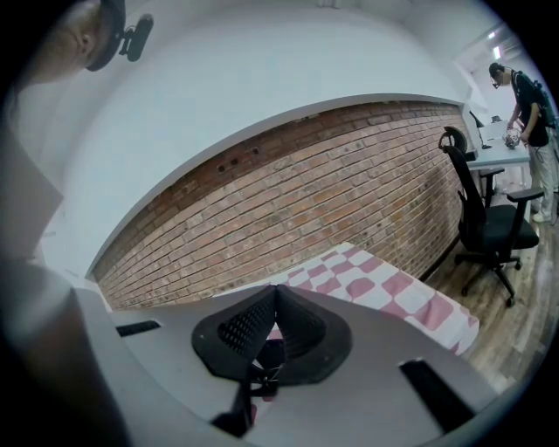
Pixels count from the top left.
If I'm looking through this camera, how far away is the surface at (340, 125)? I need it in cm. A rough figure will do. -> 60 centimeters
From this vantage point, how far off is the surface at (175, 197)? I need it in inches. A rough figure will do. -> 24 inches
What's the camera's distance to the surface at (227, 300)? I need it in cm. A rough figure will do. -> 8 centimeters
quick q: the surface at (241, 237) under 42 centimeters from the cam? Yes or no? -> No
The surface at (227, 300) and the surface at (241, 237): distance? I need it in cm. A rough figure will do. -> 60 centimeters
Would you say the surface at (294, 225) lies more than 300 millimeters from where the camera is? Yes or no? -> Yes
